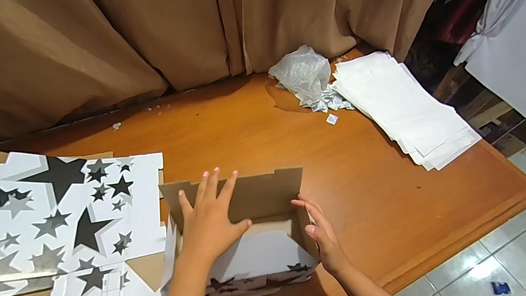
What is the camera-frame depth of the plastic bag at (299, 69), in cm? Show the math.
Opposite edges: (275, 64), (320, 98)
Physical size parallel to the image plane ≈ 18.8 cm
Size in pixels = sqrt((320 - 275)^2 + (98 - 64)^2) = 56 px
Focal length ≈ 240 px
Depth = focal length * physical size / size in pixels = 240 * 18.8 / 56 = 80.6 cm
